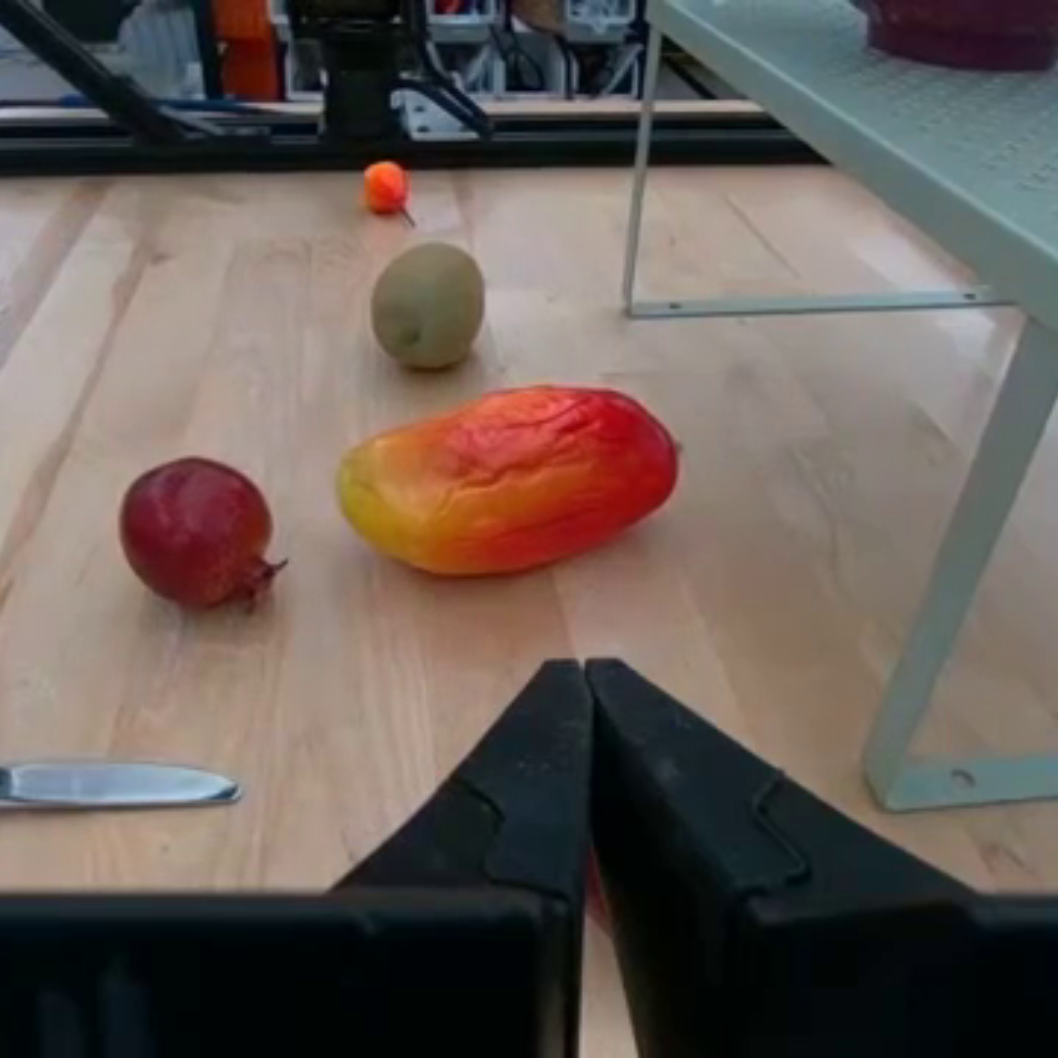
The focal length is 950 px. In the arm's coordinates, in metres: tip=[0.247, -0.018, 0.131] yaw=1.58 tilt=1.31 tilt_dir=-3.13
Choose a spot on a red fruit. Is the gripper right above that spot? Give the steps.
Red fruit: at (198, 518)
Where the gripper would land: below the picture
Gap right in the picture ≈ -0.103 m
Gap up in the picture ≈ 0.169 m
Picture right, in the arm's axes = (cos(yaw), sin(yaw)) = (cos(1.58), sin(1.58)) = (-0.009, 1.000)
Picture up, in the arm's axes = (-sin(yaw), cos(yaw)) = (-1.000, -0.009)
Move = gap right * picture right + gap up * picture up = -0.103 * (-0.009, 1.000) + 0.169 * (-1.000, -0.009) = (-0.168, -0.105) m
Target = tip + move = (0.247, -0.018) + (-0.168, -0.105) = (0.079, -0.123) m
Distance to move = sqrt((-0.168)^2 + (-0.105)^2) = 0.198 m
Lined up (within 0.02 m)? 0.198 >= 0.02, so no
